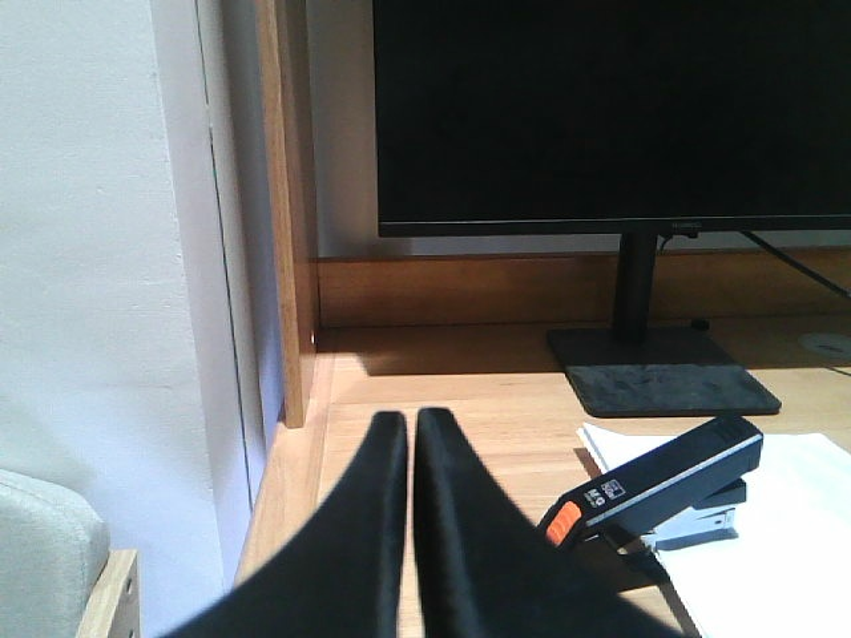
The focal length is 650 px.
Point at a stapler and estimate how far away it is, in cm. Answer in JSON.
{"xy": [669, 499], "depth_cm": 38.3}
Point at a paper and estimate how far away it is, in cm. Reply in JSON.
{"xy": [773, 581], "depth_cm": 37.0}
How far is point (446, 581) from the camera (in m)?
0.067
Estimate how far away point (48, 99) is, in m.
0.450
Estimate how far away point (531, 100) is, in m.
0.534
